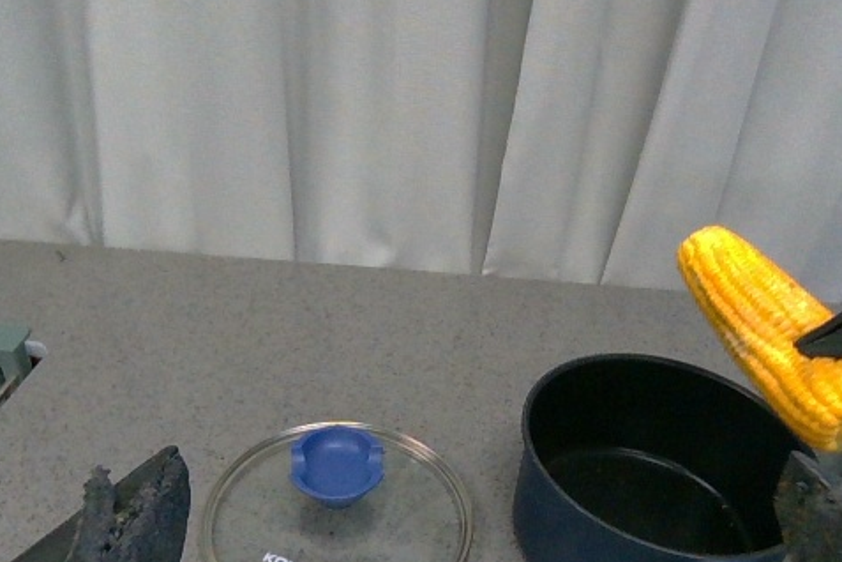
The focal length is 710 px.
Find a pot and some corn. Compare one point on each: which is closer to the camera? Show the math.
Pot: pixel (650, 470), depth: about 49.8 cm
Corn: pixel (834, 403), depth: about 27.2 cm
Compare the depths: 27.2 < 49.8
Answer: corn
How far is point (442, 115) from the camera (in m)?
0.642
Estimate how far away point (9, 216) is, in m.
0.725
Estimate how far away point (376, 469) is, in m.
0.419
